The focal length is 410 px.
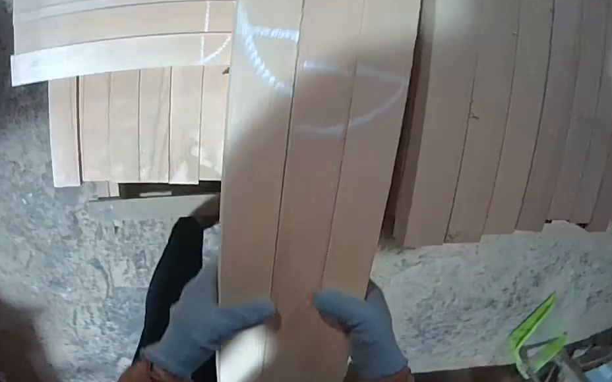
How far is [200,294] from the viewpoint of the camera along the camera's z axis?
352 mm

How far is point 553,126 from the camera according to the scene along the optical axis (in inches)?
14.11

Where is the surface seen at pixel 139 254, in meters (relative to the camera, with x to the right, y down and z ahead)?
(-0.442, 0.160, 1.002)

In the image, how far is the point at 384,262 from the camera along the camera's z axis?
1167 millimetres

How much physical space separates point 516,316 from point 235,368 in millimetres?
1388

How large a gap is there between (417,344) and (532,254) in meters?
0.539

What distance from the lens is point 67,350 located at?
1.073 meters

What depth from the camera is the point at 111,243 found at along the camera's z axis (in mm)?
971

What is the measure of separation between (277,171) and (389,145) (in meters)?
0.092

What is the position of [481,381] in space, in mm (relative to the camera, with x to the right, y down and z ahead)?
(769, 778, 1470)

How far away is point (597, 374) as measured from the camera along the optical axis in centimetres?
144.6

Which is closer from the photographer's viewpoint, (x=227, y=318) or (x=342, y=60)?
(x=342, y=60)

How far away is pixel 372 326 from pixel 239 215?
158 mm

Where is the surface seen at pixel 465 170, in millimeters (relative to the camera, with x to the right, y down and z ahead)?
(146, -23, 352)

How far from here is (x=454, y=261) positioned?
3.963 ft

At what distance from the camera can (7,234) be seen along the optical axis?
90.7 centimetres

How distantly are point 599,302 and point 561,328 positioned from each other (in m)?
0.303

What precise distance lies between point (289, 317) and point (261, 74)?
21.6cm

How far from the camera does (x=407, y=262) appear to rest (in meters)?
1.178
